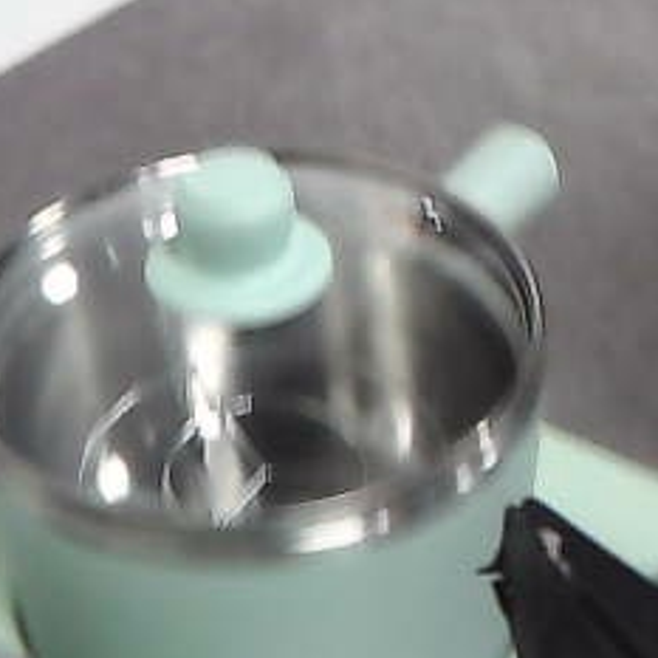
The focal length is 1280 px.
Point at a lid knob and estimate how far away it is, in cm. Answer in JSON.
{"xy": [249, 264], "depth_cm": 32.4}
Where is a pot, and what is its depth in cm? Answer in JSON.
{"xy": [142, 377], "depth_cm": 40.5}
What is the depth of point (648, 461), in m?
0.487
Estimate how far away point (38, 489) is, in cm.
30.8
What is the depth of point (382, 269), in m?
0.395
